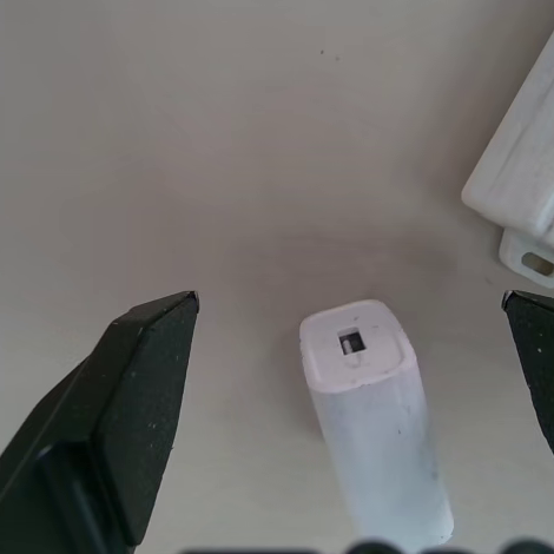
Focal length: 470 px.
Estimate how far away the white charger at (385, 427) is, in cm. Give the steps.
Real size ≈ 2.4 cm
Endpoints: (326, 444), (428, 415)
Size in pixels = sqrt((428 - 326)^2 + (444 - 415)^2) = 106 px
Depth = focal length * real size / size in pixels = 470 * 2.4 / 106 = 10.6 cm
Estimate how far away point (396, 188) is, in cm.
11.7
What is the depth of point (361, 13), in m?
0.105
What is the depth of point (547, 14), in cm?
9.6
